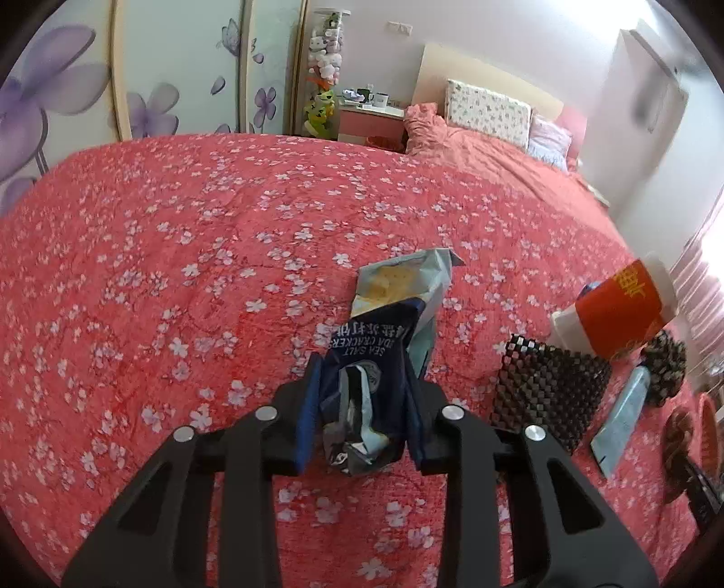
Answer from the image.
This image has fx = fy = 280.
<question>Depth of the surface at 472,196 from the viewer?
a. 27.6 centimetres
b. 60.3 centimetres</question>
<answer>a</answer>
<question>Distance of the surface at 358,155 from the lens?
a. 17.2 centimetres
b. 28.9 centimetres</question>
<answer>b</answer>
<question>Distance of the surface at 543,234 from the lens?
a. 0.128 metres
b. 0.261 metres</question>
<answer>b</answer>
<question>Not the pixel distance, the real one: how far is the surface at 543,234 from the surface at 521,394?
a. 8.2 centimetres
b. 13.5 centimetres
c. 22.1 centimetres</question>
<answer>c</answer>
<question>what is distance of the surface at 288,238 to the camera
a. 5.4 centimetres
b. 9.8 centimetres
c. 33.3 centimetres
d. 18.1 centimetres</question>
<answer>d</answer>
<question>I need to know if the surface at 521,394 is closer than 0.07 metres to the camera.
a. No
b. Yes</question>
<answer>a</answer>
